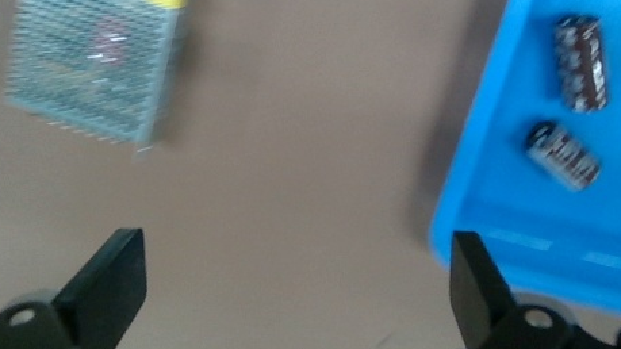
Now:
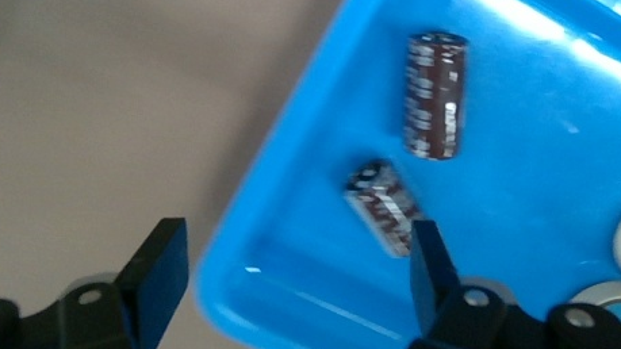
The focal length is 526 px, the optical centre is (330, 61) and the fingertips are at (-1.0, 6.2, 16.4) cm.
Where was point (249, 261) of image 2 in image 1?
[464, 220]
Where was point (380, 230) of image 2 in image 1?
[563, 171]
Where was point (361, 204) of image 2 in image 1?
[543, 156]
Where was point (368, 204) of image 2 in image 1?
[548, 155]
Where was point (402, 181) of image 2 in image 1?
[569, 133]
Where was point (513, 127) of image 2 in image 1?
out of view
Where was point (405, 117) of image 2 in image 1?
[561, 85]
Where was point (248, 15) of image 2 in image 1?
[425, 37]
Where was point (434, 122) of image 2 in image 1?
[586, 83]
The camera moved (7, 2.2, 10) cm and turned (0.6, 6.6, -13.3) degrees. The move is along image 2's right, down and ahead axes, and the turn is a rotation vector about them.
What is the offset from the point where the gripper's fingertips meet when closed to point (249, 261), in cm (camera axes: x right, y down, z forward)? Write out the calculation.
Match in image 1: (464, 220)
Lens distortion: small
With the camera's turn undone = (464, 220) rotated by (-0.6, -6.6, 13.3) degrees = (362, 242)
Shift in x = 362 - 249 = 113 px
Pixels from centre = 362 - 330 = 32 px
Depth = (focal length * move right - pixels from centre * move ahead) / shift = (526 * 7 - 32 * 10) / 113 = (3682 - 320) / 113 = 3362 / 113 = 29.8 cm
Right of the camera = (x - centre x) * depth / focal length = (249 - 330) * 29.8 / 526 = -4.6 cm
Down from the camera = (y - centre y) * depth / focal length = (261 - 61) * 29.8 / 526 = 11.3 cm
Offset = (right, down, depth) - fingertips = (-4.6, 11.3, 29.8) - (-1.0, 6.2, 16.4) = (-3.6, 5.1, 13.4) cm
Between the fingers? no
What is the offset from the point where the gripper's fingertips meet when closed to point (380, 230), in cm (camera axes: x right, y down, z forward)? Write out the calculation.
Match in image 1: (563, 171)
Lens distortion: small
With the camera's turn undone = (563, 171) rotated by (-0.6, -6.6, 13.3) degrees = (464, 214)
Shift in x = 464 - 380 = 84 px
Pixels from centre = 464 - 330 = 134 px
Depth = (focal length * move right - pixels from centre * move ahead) / shift = (526 * 7 - 134 * 10) / 84 = (3682 - 1340) / 84 = 2342 / 84 = 27.9 cm
Right of the camera = (x - centre x) * depth / focal length = (380 - 330) * 27.9 / 526 = 2.7 cm
Down from the camera = (y - centre y) * depth / focal length = (230 - 61) * 27.9 / 526 = 9.0 cm
Offset = (right, down, depth) - fingertips = (2.7, 9.0, 27.9) - (-1.0, 6.2, 16.4) = (3.7, 2.8, 11.5) cm
Between the fingers? no
